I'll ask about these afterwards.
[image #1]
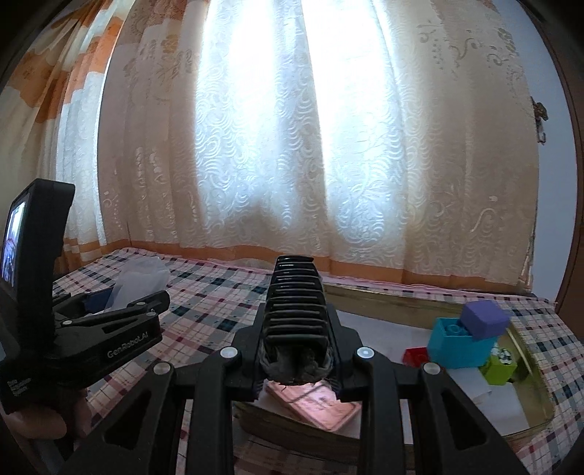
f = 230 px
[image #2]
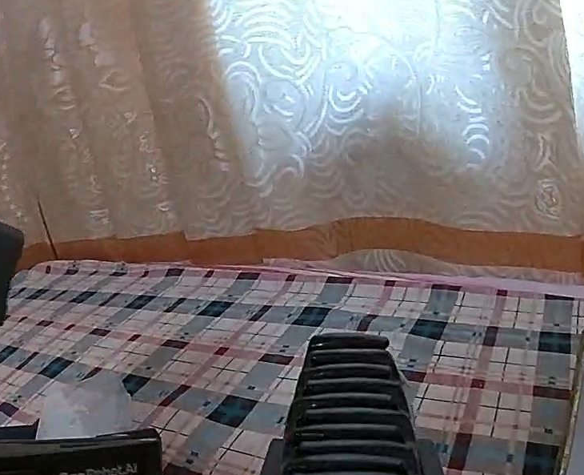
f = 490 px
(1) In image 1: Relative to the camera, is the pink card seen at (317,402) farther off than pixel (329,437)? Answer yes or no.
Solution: Yes
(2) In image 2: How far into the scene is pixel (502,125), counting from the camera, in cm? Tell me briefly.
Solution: About 32.0 centimeters.
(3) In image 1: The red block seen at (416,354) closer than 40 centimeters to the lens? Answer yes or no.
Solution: Yes
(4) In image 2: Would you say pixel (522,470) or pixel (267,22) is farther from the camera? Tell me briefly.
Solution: Pixel (267,22), it's more distant.
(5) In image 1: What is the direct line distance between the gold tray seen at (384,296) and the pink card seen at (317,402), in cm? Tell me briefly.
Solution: The distance is about 16.6 centimeters.
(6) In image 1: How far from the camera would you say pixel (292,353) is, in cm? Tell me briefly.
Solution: Close to 7.8 centimeters.
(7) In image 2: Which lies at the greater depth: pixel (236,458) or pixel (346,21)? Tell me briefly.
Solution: I'd go with pixel (346,21).
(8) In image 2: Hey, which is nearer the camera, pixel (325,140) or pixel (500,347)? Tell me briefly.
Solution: Pixel (500,347) is closer.
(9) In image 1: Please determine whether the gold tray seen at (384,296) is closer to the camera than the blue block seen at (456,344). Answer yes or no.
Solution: No
